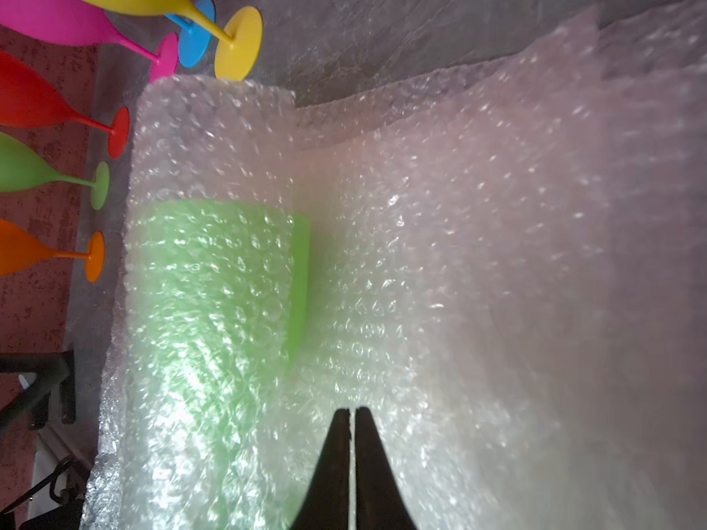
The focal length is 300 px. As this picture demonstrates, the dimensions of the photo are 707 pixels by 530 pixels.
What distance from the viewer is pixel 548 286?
0.115 meters

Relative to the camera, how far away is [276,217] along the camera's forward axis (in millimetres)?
139

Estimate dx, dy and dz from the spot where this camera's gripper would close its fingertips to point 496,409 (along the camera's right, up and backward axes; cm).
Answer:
(6.0, -0.6, -2.8)

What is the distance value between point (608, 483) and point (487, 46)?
19.3 cm

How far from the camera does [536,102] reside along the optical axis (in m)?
0.122

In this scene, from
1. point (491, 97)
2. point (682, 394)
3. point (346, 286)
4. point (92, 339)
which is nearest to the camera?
point (682, 394)

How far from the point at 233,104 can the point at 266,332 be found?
9.7 cm

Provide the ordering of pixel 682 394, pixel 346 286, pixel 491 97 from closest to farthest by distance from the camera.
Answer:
pixel 682 394 < pixel 491 97 < pixel 346 286

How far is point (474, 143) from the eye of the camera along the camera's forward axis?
0.132 metres

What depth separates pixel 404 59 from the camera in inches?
7.50

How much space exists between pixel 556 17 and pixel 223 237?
188 mm

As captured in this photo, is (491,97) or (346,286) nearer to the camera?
(491,97)

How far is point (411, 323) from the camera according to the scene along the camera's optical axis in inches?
5.75

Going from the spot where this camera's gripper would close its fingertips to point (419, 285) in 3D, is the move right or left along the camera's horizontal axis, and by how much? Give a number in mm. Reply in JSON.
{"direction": "right", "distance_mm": 33}

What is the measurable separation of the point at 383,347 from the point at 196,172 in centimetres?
11.6

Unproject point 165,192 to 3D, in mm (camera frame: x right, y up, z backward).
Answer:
(-80, 29, -124)

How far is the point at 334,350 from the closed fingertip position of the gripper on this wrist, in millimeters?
74

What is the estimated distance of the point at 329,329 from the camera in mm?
172

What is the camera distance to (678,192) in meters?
0.100

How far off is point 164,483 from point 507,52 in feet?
0.830

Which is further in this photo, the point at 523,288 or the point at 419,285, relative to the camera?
the point at 419,285

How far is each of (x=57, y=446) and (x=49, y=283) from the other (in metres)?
0.270

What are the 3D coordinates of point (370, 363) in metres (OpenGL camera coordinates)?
(0.009, -0.048, -0.157)

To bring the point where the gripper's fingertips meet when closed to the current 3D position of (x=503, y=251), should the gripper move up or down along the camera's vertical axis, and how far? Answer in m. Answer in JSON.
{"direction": "up", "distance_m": 0.054}

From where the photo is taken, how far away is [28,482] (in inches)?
21.25

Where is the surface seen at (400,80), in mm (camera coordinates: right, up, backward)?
(29, 108, -185)

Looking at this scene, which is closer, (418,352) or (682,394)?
(682,394)
